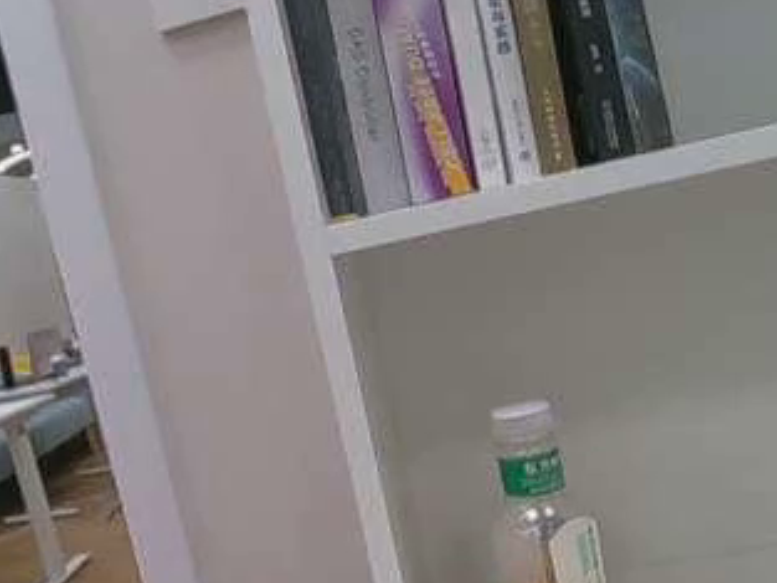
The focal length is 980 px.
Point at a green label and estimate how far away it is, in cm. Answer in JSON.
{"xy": [532, 475], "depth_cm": 61.9}
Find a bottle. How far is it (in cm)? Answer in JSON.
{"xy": [522, 425], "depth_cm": 61.5}
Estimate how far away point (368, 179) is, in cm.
64.5
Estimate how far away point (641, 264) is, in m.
0.781
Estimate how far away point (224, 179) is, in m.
0.812
